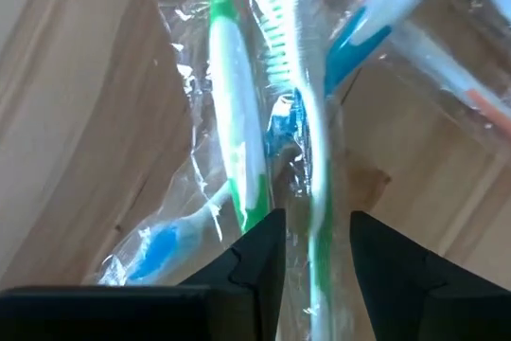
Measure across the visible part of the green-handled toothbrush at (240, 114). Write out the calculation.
Physical span ≈ 1.3 cm
Endpoints: (217, 118), (258, 112)
Span in pixels = sqrt((258 - 217)^2 + (118 - 112)^2) = 41 px
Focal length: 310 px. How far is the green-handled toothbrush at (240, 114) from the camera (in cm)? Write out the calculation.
Distance = focal length * physical span / span in pixels = 310 * 1.3 / 41 = 9.8 cm
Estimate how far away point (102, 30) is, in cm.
9.7
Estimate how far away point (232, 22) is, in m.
0.092
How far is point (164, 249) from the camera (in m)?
0.112
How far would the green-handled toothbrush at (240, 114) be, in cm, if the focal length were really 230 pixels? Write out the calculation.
Distance = focal length * physical span / span in pixels = 230 * 1.3 / 41 = 7.3 cm
